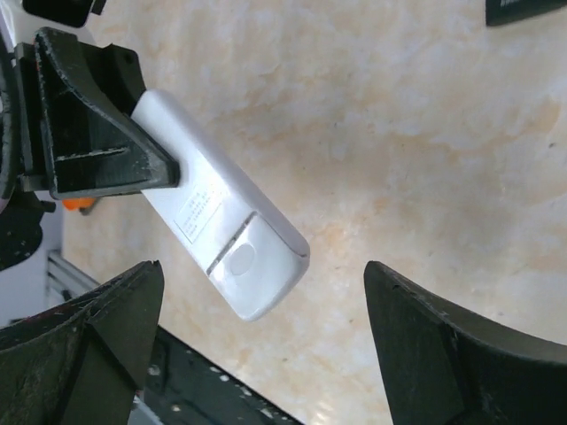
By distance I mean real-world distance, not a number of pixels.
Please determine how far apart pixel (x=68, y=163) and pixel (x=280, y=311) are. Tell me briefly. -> I get 219 mm.
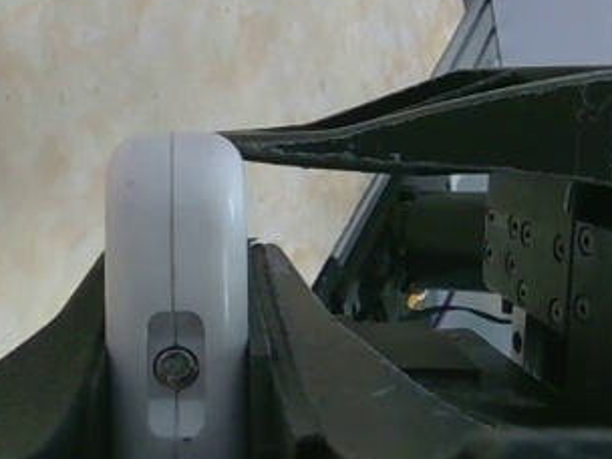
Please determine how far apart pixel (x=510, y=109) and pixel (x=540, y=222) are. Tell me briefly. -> I get 48 mm.
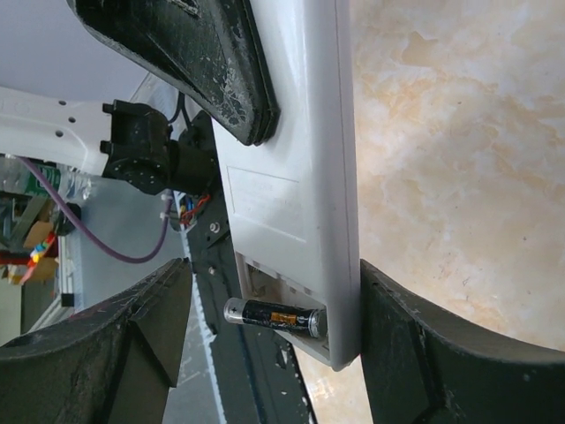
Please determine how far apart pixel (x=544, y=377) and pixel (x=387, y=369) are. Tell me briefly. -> I get 61 mm.
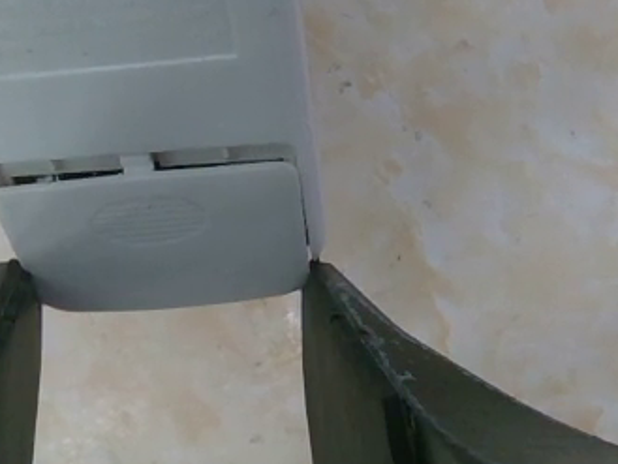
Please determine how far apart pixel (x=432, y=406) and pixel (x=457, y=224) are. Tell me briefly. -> I get 190 mm.
